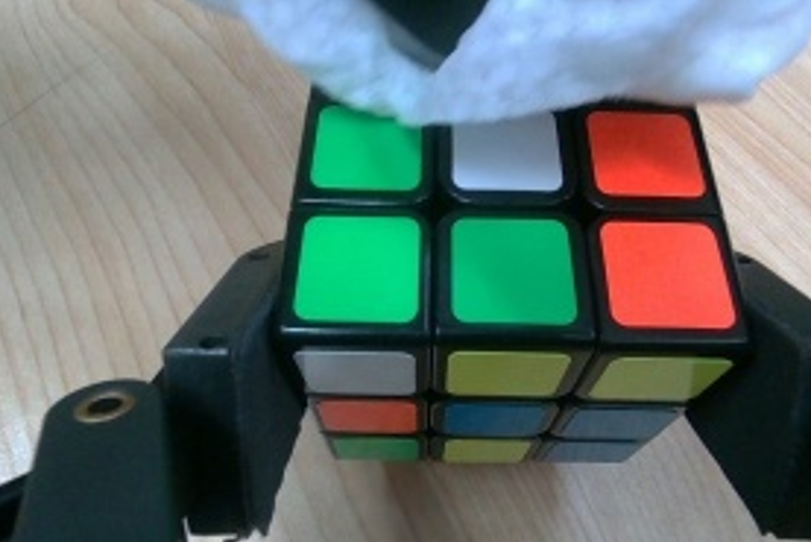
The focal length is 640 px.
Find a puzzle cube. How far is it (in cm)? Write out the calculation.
Location: (510, 326)
Edge pixels: (286, 273), (737, 290)
Size in the image = √((737 - 286)² + (290 - 273)²) = 451 px
Physical size ≈ 4.9 cm
Depth = focal length · physical size / size in the image = 640 · 4.9 / 451 = 7.0 cm
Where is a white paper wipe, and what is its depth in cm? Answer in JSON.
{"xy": [666, 10], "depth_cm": 5.8}
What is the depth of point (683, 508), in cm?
13.8
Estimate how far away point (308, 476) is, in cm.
13.7
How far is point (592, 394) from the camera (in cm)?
7.7
